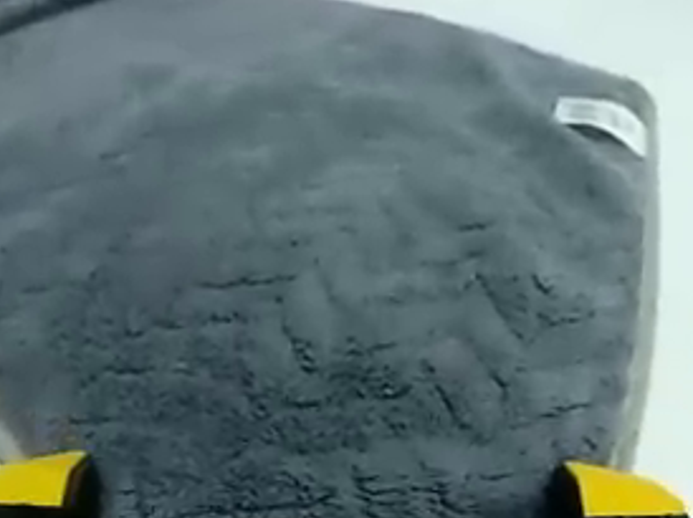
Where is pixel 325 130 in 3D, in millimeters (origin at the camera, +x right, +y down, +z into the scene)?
(-9, -55, 224)

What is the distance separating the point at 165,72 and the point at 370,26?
0.437 feet

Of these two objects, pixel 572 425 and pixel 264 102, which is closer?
pixel 572 425

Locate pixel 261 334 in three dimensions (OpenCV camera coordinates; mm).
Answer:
(-24, 22, 148)

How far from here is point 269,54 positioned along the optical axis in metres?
0.280

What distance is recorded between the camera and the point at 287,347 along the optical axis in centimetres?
14.5

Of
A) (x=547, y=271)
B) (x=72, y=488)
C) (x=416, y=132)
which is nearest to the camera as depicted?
(x=72, y=488)

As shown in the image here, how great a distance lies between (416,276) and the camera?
0.544ft

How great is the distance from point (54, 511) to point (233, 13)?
1.084 feet

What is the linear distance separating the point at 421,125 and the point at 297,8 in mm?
170

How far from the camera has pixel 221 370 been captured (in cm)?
13.9

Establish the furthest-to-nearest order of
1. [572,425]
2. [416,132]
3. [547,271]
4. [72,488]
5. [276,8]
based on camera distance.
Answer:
[276,8]
[416,132]
[547,271]
[572,425]
[72,488]

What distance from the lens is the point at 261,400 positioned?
0.436ft

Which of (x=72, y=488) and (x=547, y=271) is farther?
(x=547, y=271)

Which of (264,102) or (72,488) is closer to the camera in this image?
(72,488)

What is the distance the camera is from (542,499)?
0.377ft

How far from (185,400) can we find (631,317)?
0.455 ft

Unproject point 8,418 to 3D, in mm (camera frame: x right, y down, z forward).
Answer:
(-91, 46, 121)

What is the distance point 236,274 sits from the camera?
0.535ft

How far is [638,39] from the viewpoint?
36.4 centimetres

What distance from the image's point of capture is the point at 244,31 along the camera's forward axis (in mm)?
306

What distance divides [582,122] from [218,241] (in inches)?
7.28

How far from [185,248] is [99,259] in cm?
3.0
